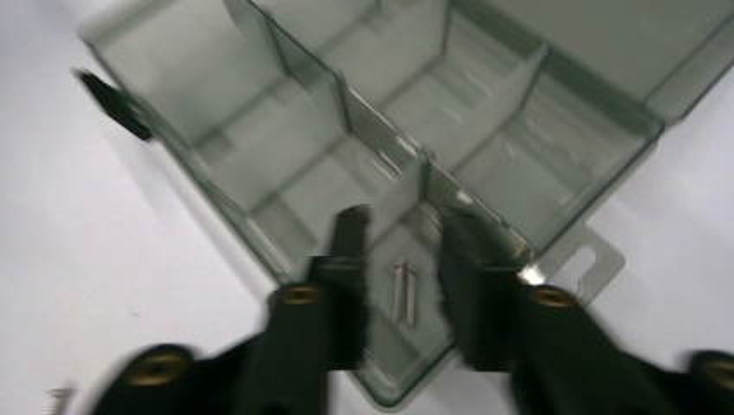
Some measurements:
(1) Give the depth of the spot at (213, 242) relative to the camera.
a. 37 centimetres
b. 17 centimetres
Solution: b
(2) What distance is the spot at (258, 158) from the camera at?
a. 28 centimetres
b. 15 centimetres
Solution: b
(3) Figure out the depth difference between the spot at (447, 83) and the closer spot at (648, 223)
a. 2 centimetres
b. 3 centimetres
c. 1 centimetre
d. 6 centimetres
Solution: b
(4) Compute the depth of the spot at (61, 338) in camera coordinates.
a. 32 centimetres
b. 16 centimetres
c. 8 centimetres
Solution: b
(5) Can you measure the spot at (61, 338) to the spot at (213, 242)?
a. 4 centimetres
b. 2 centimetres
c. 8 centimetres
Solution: c
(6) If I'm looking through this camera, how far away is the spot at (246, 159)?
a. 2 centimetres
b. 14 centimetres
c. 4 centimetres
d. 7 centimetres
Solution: b
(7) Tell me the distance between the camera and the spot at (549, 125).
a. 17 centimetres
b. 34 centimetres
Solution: a
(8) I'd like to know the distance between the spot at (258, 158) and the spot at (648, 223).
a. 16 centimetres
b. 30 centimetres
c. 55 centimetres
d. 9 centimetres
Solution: a
